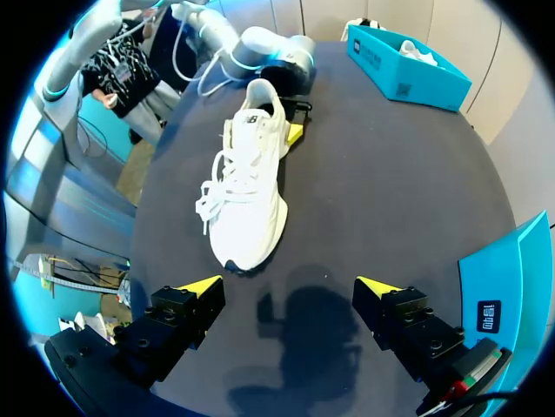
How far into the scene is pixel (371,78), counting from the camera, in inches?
15.5 in
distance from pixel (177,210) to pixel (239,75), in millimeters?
405 mm
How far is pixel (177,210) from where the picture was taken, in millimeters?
318 mm
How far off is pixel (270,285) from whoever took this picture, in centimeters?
24.0 cm
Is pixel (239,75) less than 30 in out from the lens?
yes
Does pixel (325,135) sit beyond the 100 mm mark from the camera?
yes
